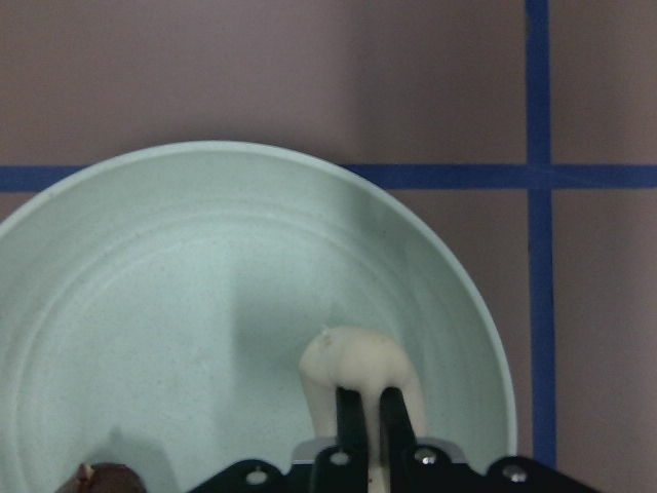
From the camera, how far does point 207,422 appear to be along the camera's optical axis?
0.580 ft

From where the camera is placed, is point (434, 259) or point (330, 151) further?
point (330, 151)

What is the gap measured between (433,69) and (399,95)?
0.017 meters

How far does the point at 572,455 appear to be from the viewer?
0.190m

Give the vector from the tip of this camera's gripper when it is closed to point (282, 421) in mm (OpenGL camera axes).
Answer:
(-31, -8, -18)

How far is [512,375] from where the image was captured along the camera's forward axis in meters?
0.188

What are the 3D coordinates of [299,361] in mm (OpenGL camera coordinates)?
(-13, -43, -179)

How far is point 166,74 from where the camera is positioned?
0.177 meters

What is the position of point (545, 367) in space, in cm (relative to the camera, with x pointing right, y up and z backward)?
(8.5, -4.8, -18.9)

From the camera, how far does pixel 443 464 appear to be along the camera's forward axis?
11.1cm

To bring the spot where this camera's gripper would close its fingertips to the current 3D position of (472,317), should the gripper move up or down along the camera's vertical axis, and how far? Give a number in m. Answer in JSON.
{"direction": "up", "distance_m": 0.034}

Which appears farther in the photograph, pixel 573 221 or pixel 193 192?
pixel 573 221

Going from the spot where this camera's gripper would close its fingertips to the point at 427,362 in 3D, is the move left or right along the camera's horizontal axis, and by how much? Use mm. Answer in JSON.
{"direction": "right", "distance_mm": 23}

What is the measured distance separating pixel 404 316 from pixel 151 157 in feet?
0.342

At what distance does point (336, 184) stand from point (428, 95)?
5.8 cm

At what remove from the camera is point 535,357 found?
189 millimetres

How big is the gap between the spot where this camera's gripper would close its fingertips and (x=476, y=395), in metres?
0.040

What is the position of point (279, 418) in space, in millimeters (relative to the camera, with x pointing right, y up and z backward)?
(-20, -65, -179)

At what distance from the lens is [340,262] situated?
17.8cm

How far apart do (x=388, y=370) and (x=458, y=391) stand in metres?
0.036

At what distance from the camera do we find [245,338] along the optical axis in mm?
178

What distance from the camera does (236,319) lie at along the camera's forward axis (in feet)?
0.582

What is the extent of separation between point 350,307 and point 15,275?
11.6cm

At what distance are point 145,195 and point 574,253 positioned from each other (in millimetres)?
164
